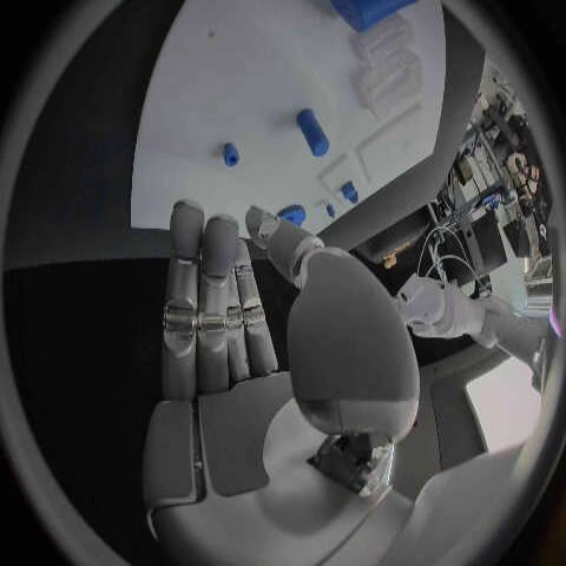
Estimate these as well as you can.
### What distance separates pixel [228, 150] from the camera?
About 0.120 metres from the camera.

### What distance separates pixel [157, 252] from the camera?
About 0.229 metres from the camera.

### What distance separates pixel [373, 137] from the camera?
About 0.160 metres from the camera.

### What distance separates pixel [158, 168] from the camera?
About 0.115 metres from the camera.

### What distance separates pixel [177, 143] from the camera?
About 0.105 metres from the camera.

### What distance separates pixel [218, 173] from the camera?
About 0.153 metres from the camera.

